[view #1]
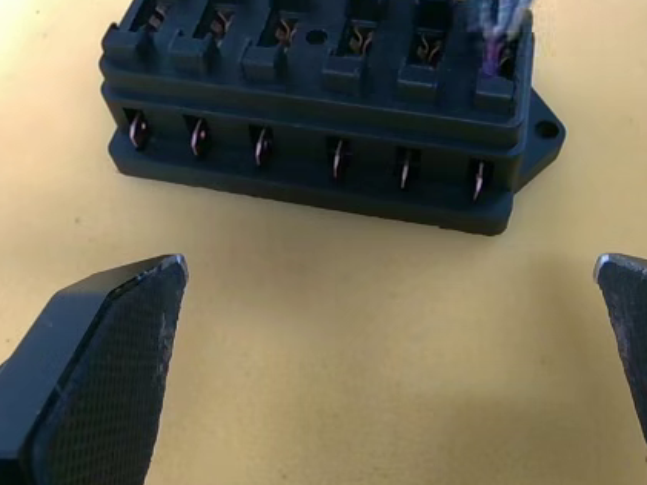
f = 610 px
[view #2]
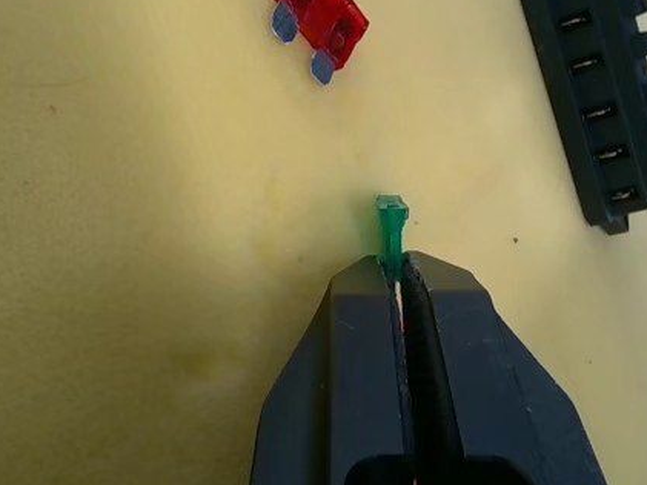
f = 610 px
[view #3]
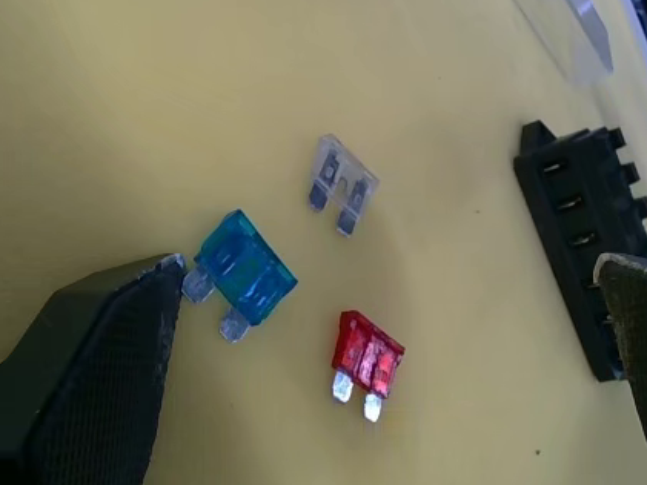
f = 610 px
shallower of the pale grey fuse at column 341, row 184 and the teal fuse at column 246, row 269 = teal fuse
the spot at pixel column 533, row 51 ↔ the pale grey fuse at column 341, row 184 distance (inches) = 8.1
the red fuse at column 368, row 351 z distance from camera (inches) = 5.1
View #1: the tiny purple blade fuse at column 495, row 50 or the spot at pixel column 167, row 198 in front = tiny purple blade fuse at column 495, row 50
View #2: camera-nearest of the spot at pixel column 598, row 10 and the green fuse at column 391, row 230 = green fuse at column 391, row 230
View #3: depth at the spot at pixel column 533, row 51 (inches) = 11.8
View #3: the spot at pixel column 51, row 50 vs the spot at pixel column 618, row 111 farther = spot at pixel column 618, row 111
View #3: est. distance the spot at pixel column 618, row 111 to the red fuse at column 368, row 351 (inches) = 13.7
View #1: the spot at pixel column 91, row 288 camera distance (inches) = 3.0
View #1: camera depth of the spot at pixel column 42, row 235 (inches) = 5.4
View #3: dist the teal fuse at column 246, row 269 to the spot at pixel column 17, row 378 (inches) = 2.0
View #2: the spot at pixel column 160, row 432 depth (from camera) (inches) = 2.8
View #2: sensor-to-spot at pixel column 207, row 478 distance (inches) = 3.0
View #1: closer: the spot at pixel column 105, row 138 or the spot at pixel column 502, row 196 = spot at pixel column 502, row 196
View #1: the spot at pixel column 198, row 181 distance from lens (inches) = 5.5
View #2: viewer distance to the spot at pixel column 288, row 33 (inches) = 4.0
